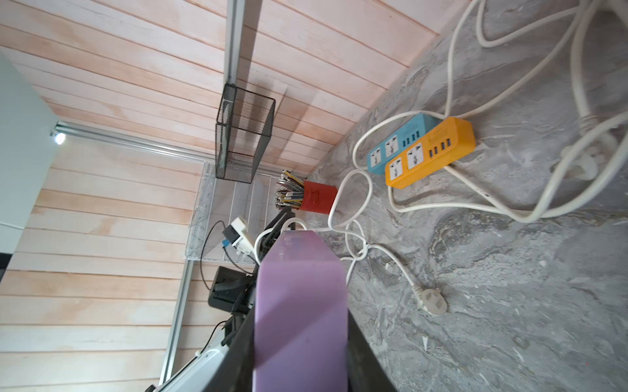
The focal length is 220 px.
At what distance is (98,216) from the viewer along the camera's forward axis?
2.495ft

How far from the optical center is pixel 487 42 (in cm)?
32.1

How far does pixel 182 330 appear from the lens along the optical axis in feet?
2.446

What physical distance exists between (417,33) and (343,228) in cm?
46.6

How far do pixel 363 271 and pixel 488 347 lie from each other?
0.890ft

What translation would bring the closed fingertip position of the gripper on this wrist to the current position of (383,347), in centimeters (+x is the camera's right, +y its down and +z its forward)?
(16.2, 23.4, 33.9)

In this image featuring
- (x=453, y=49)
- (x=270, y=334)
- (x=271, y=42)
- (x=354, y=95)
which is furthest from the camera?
(x=354, y=95)

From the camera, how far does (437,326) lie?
0.339 meters

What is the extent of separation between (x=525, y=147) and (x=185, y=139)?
0.907 metres

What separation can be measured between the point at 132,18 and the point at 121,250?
657 millimetres

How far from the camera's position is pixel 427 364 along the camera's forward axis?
34.4 cm

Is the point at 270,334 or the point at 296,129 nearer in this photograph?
the point at 270,334

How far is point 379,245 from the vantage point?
0.484 metres

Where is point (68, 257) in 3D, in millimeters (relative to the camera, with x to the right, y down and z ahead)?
(-750, 194, 706)

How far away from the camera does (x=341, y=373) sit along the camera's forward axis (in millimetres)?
74

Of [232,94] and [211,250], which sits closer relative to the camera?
[232,94]

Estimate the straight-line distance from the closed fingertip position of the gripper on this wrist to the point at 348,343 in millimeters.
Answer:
25

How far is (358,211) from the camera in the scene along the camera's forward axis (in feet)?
1.897

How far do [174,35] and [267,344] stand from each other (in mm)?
616

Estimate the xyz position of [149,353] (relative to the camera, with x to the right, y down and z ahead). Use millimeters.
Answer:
(-485, 477, 700)

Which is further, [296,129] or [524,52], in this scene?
[296,129]

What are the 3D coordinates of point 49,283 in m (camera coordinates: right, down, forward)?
(-0.776, 0.260, 0.676)

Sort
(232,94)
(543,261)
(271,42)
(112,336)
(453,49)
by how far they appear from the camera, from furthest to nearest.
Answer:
1. (112,336)
2. (232,94)
3. (271,42)
4. (453,49)
5. (543,261)

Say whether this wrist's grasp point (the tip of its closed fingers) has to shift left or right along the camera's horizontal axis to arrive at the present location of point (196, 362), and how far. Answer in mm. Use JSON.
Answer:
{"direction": "left", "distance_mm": 203}

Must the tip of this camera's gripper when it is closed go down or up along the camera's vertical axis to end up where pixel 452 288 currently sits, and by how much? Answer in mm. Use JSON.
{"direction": "down", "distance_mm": 81}

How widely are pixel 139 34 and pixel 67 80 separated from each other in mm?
321

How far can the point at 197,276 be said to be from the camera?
0.799 meters
